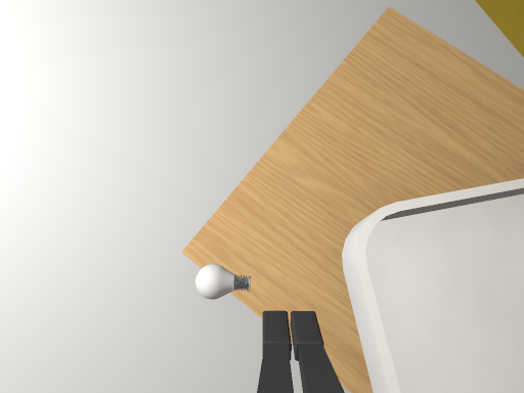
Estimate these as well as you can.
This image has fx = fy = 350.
**How big is the sideways gap from the hand to the bulb at (219, 281), and which way?
[A] 0.039 m to the left
[B] 0.039 m to the right**
A

**Compute the displacement from the fingertips to pixel (54, 191) in the end-effector frame.
[A] 0.177 m to the right, 0.015 m up and 0.158 m forward
[B] 0.177 m to the left, 0.015 m up and 0.158 m forward**
B

**Move the end effector until it points at pixel (303, 70) — how far in each direction, sideways and vertical?
[A] 0.027 m to the right and 0.115 m up
[B] 0.027 m to the left and 0.115 m up
[C] 0.027 m to the right and 0.115 m down
[D] 0.027 m to the left and 0.115 m down**
A

**How far should the hand move laterally to line up with pixel (190, 154)?
[A] 0.070 m to the right
[B] 0.070 m to the left**
B

**How much do I need to move up or down, in my own frame, to center the gripper on pixel (190, 154)?
[A] 0.043 m down
[B] 0.043 m up**
B

**How far must the end effector move forward until its tips are level with pixel (190, 154)?
[A] 0.175 m
[B] 0.123 m**
A

